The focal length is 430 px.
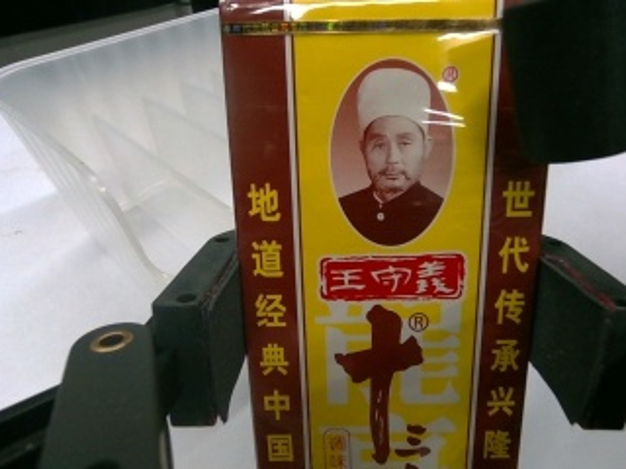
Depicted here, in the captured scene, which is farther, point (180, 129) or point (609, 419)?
point (180, 129)

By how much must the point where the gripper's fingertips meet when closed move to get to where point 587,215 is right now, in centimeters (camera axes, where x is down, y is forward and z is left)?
(-1.9, 13.7, -15.2)

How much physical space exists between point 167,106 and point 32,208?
12.1 centimetres

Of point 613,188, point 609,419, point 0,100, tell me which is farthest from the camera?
point 613,188

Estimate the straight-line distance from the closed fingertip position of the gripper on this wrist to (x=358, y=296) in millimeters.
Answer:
37

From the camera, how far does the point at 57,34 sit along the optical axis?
150.6 cm

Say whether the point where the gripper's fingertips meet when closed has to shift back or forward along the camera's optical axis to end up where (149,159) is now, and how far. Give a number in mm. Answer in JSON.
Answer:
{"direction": "forward", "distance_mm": 91}

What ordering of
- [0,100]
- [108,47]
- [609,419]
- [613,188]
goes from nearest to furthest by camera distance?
[609,419], [0,100], [108,47], [613,188]

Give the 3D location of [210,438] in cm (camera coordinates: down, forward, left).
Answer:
(8.0, 16.8, 4.0)

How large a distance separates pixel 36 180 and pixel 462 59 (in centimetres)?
31.8

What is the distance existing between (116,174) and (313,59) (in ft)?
0.729

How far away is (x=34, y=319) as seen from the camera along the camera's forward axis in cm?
21.6

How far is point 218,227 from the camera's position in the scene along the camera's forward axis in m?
0.185

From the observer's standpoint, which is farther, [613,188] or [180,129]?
[613,188]

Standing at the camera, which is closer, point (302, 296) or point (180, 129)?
point (302, 296)

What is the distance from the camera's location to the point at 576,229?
242 millimetres

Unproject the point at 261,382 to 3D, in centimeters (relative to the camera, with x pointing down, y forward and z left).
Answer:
(2.9, 8.4, 1.0)

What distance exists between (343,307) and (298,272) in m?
0.011

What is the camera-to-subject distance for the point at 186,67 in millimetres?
258

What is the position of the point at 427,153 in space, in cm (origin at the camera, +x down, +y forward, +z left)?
(-1.3, 6.9, -1.9)

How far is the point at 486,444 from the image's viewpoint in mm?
85

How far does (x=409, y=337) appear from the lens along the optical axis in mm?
78

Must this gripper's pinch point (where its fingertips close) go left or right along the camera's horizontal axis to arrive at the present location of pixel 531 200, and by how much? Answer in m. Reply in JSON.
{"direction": "right", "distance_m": 0.020}

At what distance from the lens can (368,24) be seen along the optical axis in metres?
0.065

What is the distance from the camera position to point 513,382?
80 mm

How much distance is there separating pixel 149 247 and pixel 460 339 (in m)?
0.206

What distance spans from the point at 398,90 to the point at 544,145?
0.94 inches
